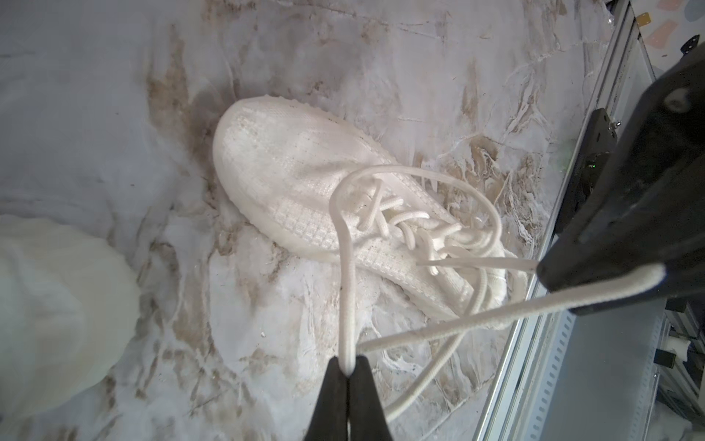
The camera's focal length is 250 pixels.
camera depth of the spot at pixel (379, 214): 150 mm
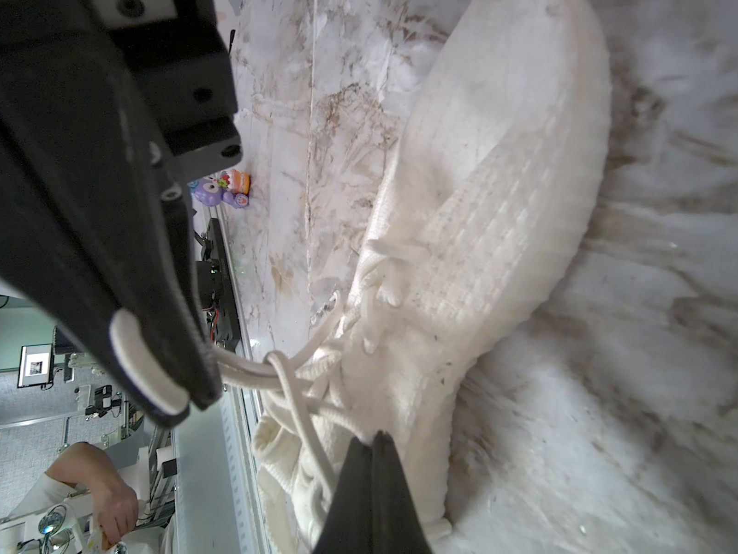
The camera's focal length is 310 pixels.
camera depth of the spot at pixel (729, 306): 82 mm
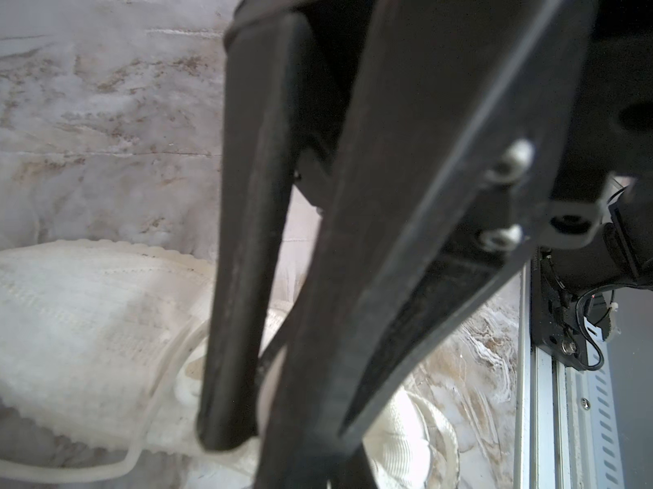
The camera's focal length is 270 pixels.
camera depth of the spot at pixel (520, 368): 255 mm
